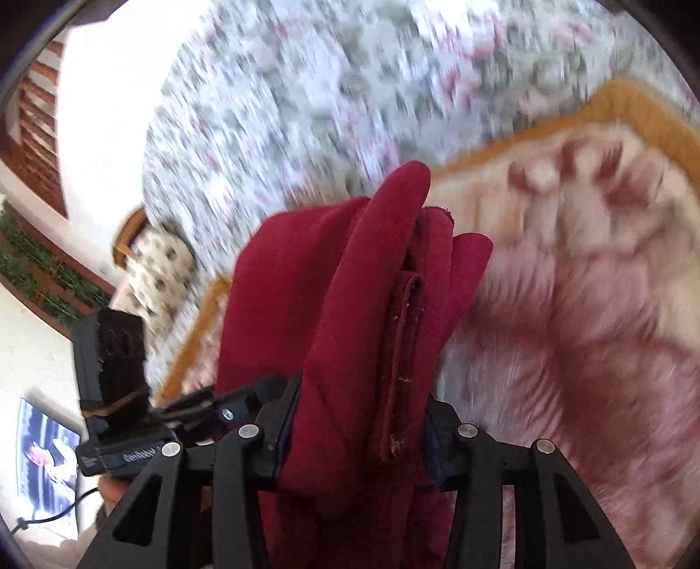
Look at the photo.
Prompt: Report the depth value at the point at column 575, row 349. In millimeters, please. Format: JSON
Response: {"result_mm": 108}

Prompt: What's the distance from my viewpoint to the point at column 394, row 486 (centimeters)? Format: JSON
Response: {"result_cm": 8.6}

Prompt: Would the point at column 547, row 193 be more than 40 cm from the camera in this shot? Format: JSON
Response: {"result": false}

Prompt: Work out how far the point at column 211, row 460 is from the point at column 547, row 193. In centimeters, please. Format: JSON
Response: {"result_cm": 26.8}

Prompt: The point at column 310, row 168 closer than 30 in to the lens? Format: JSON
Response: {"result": true}

